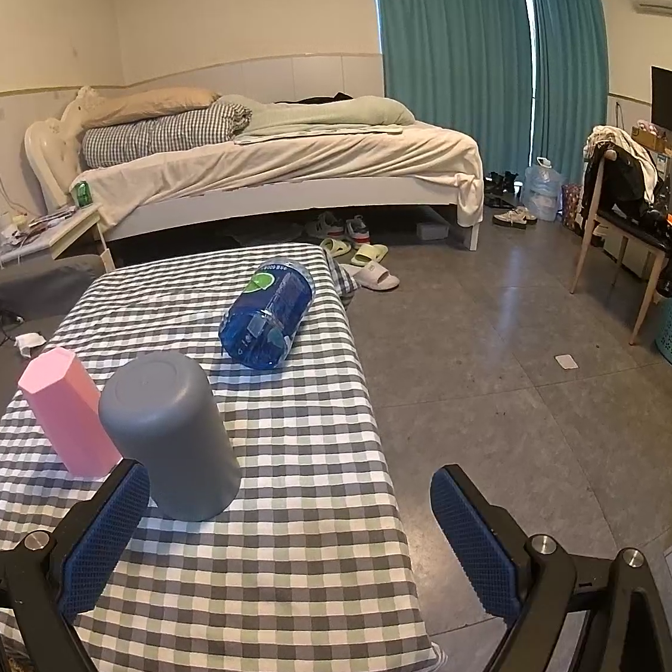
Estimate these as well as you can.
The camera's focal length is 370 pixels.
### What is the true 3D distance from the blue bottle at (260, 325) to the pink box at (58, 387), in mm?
179

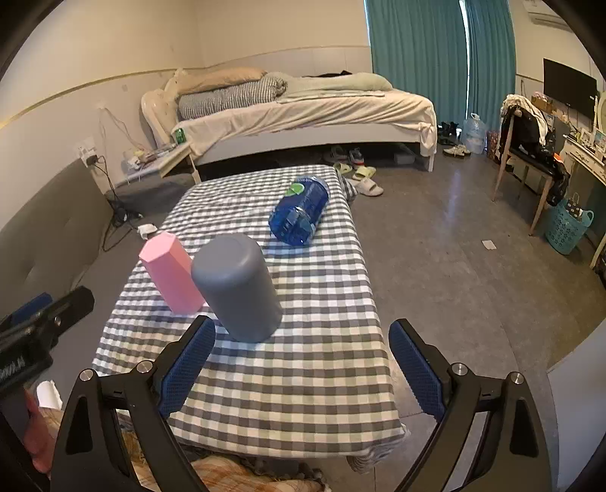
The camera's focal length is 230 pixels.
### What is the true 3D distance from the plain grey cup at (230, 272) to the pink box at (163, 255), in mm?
103

